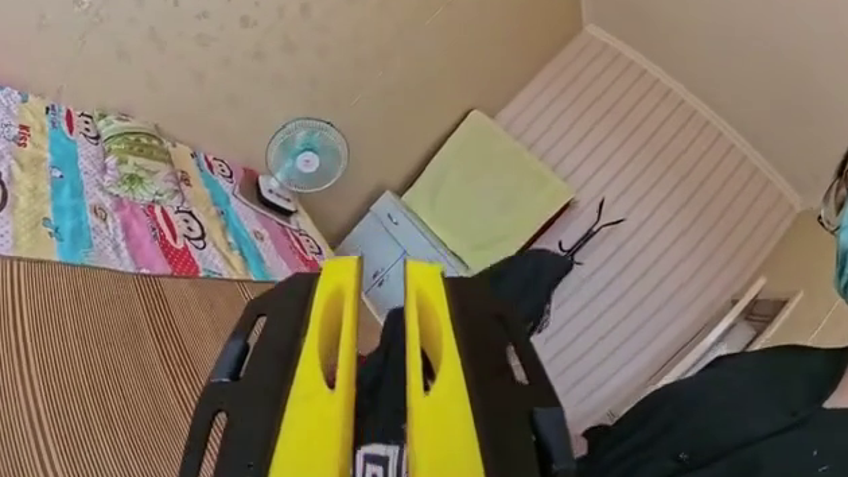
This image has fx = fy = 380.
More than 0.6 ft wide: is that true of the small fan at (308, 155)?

Yes.

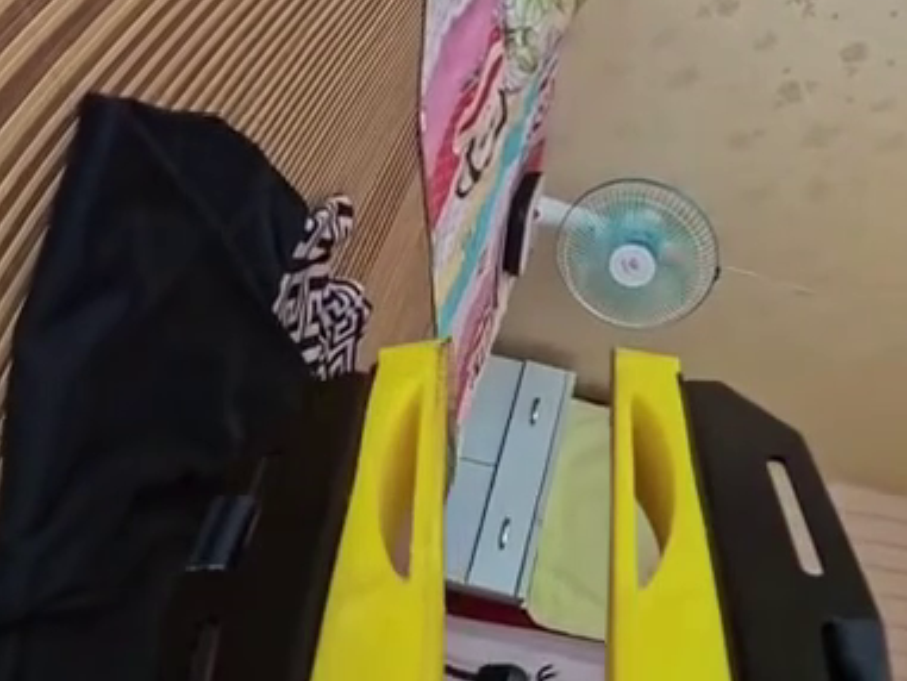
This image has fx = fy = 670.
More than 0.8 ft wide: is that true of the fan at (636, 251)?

Yes.

